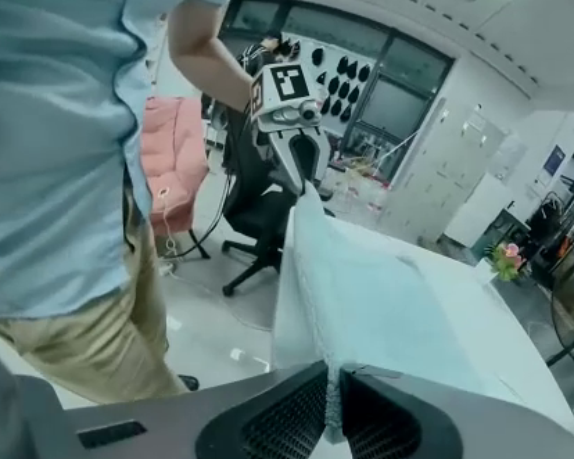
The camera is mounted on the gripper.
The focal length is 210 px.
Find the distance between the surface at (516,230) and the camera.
2.14 metres
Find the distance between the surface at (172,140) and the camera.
1.28 metres
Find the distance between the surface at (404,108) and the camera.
2.62 metres
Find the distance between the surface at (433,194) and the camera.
2.29 metres
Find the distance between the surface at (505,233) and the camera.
2.28 metres
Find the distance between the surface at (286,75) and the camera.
0.28 metres
